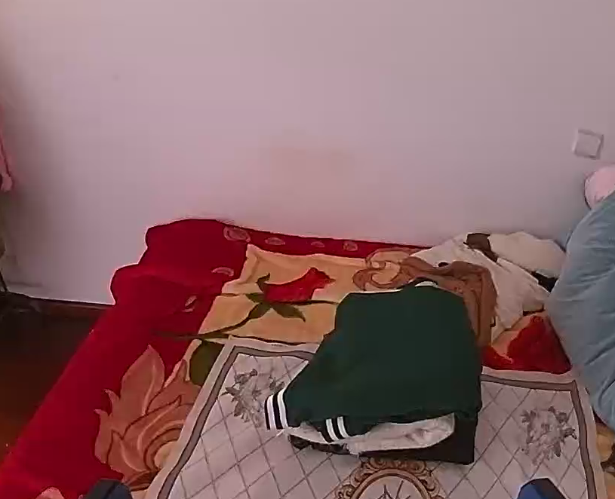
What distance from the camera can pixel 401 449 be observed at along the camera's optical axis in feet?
2.436

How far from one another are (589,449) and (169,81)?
139.3 cm

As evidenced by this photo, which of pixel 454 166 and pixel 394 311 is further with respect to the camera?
pixel 454 166

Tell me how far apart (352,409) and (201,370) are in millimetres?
419

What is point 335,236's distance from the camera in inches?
56.24

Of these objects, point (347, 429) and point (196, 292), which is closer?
point (347, 429)

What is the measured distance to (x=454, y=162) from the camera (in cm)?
121.4

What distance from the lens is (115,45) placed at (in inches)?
47.23

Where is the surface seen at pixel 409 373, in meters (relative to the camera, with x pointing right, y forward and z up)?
(0.155, 0.671, -0.185)

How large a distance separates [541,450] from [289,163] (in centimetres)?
99.6

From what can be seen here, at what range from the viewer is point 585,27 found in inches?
35.45

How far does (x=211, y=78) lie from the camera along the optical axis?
1.233 m

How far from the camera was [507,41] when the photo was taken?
993 millimetres

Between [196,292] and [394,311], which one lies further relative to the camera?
[196,292]

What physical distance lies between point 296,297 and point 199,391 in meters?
0.370

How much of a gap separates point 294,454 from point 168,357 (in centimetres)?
39.4

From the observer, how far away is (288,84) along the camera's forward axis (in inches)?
47.39

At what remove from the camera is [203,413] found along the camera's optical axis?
2.817 ft

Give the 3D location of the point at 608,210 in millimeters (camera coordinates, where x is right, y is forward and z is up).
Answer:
(678, 898, 123)

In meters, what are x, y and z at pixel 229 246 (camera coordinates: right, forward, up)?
(-0.232, 1.382, 0.011)

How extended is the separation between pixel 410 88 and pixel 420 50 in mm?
108
